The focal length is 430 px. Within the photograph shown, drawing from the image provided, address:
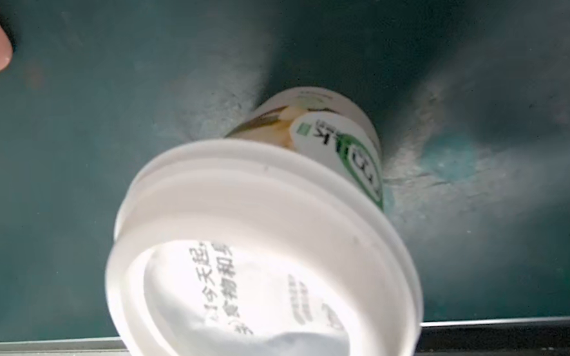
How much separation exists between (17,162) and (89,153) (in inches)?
1.89

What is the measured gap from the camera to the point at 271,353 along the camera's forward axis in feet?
0.312

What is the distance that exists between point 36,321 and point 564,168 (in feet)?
0.957

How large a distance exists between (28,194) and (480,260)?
20.2 cm

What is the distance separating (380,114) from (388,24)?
25 millimetres

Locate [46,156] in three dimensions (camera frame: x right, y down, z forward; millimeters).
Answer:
(-112, -9, 187)

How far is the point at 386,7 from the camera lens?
0.127 meters

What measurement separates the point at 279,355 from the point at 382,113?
0.256ft

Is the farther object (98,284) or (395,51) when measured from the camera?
(98,284)

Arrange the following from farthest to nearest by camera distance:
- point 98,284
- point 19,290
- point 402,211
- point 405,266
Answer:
point 19,290, point 98,284, point 402,211, point 405,266

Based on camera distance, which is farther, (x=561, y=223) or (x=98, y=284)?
(x=98, y=284)

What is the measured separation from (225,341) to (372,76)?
0.084m

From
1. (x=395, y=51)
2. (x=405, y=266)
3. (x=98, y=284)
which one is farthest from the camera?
(x=98, y=284)

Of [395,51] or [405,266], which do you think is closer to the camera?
[405,266]

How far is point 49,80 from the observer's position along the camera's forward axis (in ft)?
0.540

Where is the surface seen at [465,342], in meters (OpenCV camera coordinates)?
(0.065, 0.058, 0.175)

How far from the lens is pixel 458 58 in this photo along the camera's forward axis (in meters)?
0.130

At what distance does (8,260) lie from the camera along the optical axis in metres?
0.239

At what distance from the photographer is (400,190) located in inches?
6.06

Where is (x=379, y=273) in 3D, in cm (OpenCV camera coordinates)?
(1.6, 1.6, 8.0)

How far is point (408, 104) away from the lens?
0.456 feet

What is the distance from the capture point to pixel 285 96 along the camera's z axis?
0.448 feet

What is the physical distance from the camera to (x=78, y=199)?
0.196m
